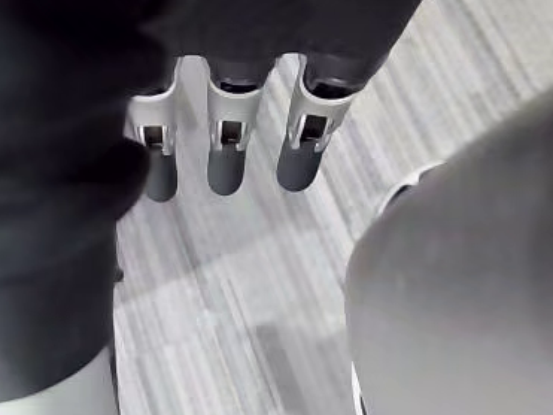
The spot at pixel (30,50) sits 0.04 m from the camera.
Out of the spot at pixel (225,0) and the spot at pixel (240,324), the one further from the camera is the spot at pixel (240,324).
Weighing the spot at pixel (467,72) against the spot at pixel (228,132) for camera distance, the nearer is the spot at pixel (228,132).
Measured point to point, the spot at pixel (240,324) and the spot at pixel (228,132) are 0.52 m apart.
